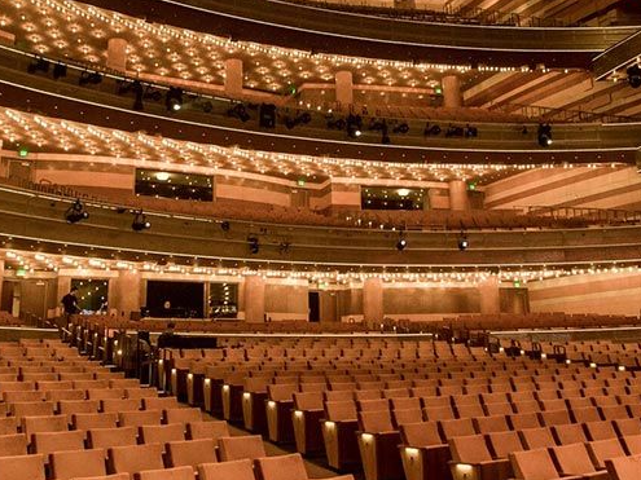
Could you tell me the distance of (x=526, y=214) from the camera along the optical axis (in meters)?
22.4

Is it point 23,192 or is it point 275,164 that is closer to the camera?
point 23,192

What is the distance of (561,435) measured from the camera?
5.44m

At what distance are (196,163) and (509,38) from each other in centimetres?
1037

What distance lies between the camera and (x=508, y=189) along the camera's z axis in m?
26.6

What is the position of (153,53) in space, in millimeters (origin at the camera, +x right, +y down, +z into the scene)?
(-5072, -5709, 22376)

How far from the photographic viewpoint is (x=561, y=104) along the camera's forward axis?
25.1 meters

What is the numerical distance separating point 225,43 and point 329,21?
3099 mm

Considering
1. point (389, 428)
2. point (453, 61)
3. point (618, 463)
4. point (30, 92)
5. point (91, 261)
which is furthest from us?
point (453, 61)

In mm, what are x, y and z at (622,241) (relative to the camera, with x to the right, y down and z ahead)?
(8021, -31, 20047)

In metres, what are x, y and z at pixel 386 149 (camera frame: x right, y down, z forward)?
(1.86, -2.60, 20.95)

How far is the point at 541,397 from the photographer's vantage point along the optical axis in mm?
7213

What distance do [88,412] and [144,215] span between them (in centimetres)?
1169

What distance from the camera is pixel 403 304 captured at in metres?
25.0

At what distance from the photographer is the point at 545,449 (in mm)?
4668

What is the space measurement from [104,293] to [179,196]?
12.4 feet

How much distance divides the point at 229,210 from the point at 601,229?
32.8ft

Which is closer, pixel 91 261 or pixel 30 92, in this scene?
pixel 30 92

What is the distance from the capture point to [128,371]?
1095 cm

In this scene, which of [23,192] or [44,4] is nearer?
[23,192]

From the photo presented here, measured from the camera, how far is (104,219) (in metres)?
17.0

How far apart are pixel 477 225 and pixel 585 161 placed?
3822 millimetres

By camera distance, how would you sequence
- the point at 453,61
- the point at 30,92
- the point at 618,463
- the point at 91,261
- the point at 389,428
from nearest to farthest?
the point at 618,463, the point at 389,428, the point at 30,92, the point at 91,261, the point at 453,61
